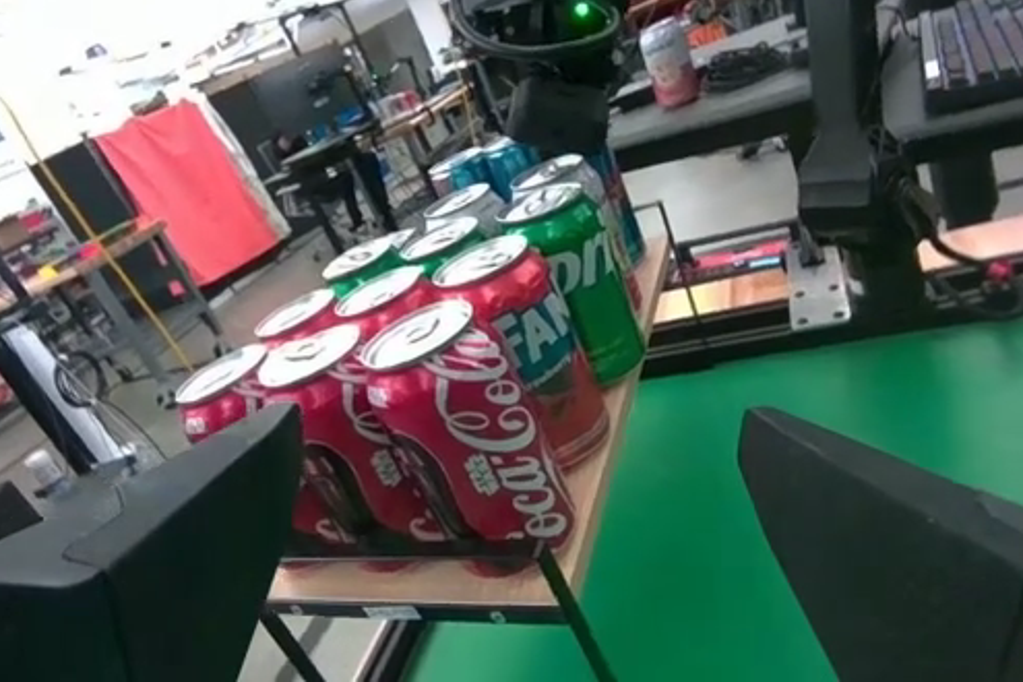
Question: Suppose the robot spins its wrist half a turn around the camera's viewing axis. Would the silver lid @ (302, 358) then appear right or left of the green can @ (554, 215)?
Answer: right

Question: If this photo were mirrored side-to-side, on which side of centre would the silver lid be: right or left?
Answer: right

